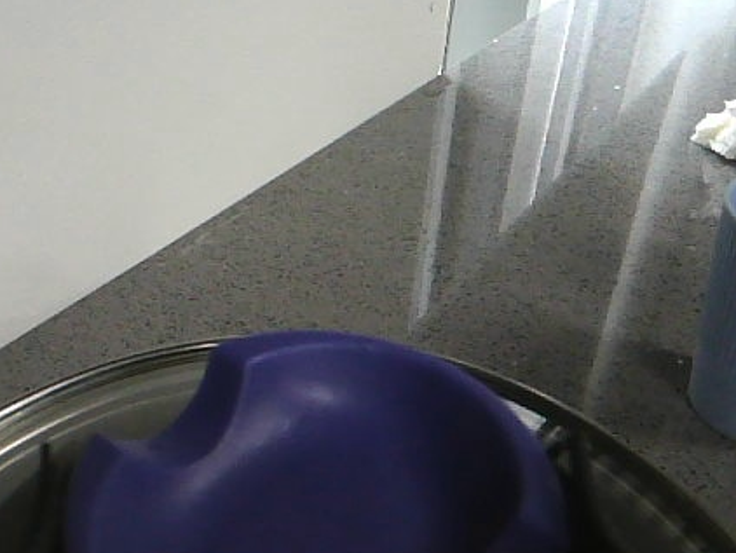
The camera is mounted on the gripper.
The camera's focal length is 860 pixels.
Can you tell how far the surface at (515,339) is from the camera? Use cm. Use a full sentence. The camera sees the surface at (515,339) at a depth of 45.8 centimeters.
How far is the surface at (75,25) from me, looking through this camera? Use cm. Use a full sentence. The surface at (75,25) has a depth from the camera of 37.5 centimeters.
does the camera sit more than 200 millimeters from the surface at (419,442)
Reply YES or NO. NO
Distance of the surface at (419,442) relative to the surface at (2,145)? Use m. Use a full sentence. Taking depth into account, the surface at (2,145) and the surface at (419,442) are 0.299 meters apart.
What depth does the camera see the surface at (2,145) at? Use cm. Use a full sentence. Looking through the camera, the surface at (2,145) is about 36.1 centimeters away.
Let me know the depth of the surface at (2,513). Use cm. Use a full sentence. The surface at (2,513) sits 8.7 centimeters from the camera.
